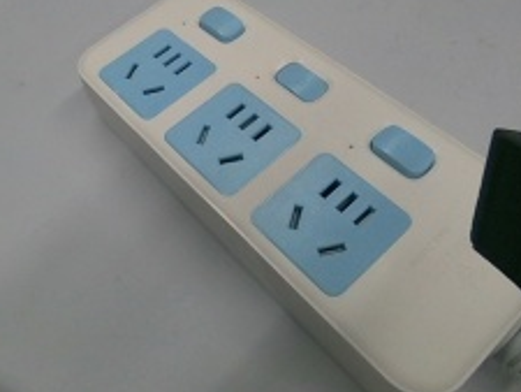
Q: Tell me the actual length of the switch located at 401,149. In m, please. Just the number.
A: 0.018
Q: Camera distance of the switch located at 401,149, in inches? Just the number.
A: 6.0
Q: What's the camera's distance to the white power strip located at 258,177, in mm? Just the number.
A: 158
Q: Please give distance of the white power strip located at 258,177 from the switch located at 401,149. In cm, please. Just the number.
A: 4.4
